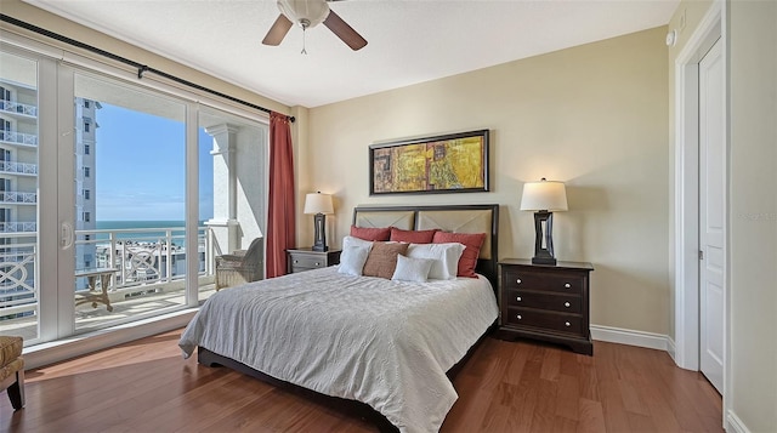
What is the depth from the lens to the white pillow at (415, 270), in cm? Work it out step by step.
Opposite edges: (395, 267), (430, 272)
Real size across the line of sight ≈ 30.8 cm
Size in pixels = sqrt((430 - 395)^2 + (272 - 267)^2) = 35 px
Focal length ≈ 330 px
Depth = focal length * real size / size in pixels = 330 * 30.8 / 35 = 290.4 cm
